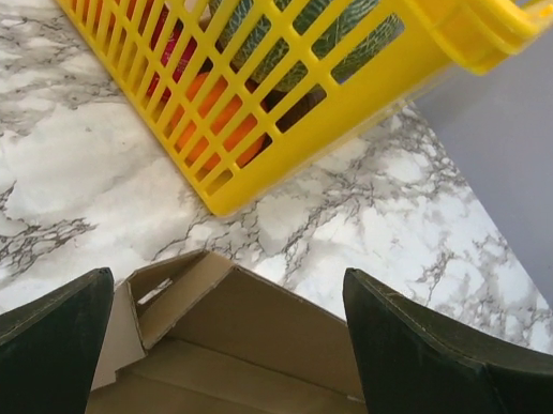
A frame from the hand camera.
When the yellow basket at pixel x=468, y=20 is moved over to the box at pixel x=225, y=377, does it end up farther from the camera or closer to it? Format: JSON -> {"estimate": "farther"}
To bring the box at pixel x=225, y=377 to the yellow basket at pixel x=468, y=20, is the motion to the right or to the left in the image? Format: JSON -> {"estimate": "right"}
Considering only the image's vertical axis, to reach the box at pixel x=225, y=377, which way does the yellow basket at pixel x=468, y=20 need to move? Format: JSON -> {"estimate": "down"}
